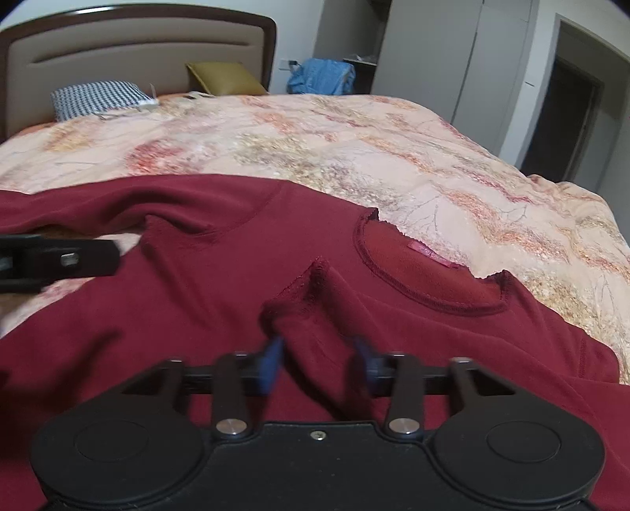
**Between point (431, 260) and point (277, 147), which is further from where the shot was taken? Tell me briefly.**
Of the two, point (277, 147) and point (431, 260), the farther is point (277, 147).

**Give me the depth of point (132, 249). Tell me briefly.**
Looking through the camera, point (132, 249) is about 21.4 centimetres away.

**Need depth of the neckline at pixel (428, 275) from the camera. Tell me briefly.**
The range from the camera to the neckline at pixel (428, 275) is 25.3 centimetres.

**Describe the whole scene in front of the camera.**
A dark red garment is spread out on a bed with a pale, multicoloured patterned cover, and part of its fabric is bunched up near the black gripper at the bottom. Behind it are a padded headboard, a patterned cushion and a yellowish-green one. Grey cabinet doors and a doorway are in the background.

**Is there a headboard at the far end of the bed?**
Yes, there is a padded headboard with a dark frame.

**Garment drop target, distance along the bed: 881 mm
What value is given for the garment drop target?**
The garment drop target is given as 881 mm.

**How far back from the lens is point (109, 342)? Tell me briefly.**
From the lens, point (109, 342) is about 14.6 centimetres away.

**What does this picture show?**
It shows a black gripper in front of a dark red piece of clothing laid on a bed in a bedroom.

